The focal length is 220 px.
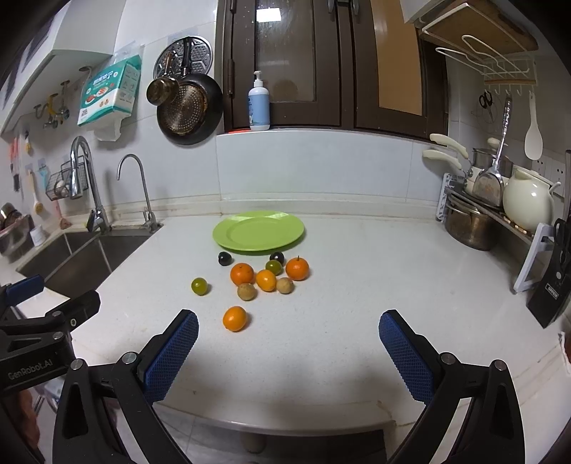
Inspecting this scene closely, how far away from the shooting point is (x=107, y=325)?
247 mm

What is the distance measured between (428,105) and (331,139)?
0.38m

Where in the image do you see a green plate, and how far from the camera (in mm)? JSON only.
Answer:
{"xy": [258, 231], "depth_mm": 524}

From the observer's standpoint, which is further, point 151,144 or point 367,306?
point 151,144

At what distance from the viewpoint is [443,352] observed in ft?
0.70

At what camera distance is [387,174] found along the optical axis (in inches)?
22.48

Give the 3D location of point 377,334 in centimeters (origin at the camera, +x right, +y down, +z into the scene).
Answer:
(11.8, 11.8, 25.9)

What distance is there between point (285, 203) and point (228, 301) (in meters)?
0.38

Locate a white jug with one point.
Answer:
(528, 202)

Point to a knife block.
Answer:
[550, 288]

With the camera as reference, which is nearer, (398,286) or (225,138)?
(398,286)

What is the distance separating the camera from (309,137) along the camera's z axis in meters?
0.54

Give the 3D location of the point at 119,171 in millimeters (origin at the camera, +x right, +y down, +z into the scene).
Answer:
(-419, -184, 402)

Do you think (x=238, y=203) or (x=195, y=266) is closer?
(x=195, y=266)

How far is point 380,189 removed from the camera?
597 mm

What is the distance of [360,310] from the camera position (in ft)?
0.99

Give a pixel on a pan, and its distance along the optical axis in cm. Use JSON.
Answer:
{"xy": [188, 106], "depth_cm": 46.2}

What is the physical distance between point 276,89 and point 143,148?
46.4 cm

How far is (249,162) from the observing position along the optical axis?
58.1 cm

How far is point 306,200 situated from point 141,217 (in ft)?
1.90

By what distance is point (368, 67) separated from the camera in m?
0.47
